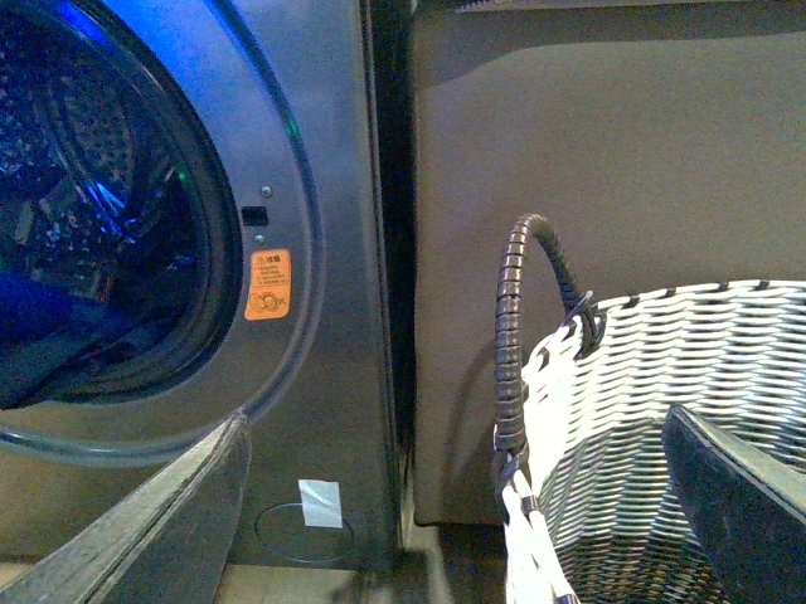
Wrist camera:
From the camera's view, relative to the dark looped handle at pixel x=510, y=434, the woven basket at pixel x=718, y=349 is on the right.
toward the dark looped handle at pixel x=510, y=434, the camera-relative depth direction for the woven basket at pixel x=718, y=349: closer
